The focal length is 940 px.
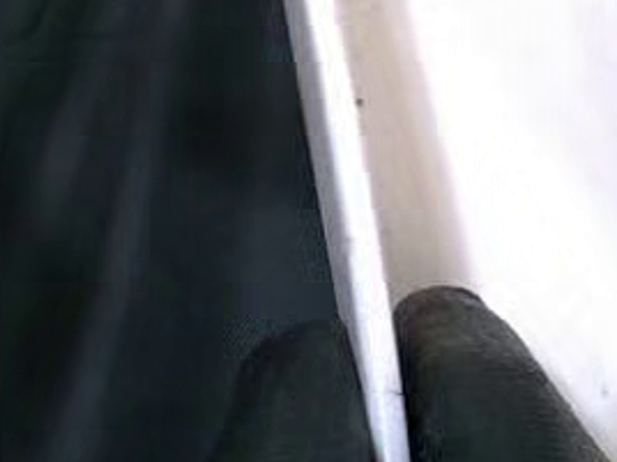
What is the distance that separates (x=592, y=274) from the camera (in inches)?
5.39

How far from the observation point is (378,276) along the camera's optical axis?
8.0cm

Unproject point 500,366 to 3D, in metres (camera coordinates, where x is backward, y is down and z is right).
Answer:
(-0.075, 0.011, 0.016)

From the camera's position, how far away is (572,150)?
5.78 inches

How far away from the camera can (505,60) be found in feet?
0.498

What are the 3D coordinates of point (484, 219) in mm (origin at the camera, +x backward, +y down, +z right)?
(-137, -2, 26)

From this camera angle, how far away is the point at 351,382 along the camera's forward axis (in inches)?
2.94

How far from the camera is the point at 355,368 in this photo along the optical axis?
7.6 centimetres

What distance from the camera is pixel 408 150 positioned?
0.139m

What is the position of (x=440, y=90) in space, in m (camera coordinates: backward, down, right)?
(-0.146, -0.022, 0.021)

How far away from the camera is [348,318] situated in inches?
3.14

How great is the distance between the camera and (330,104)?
0.088 meters
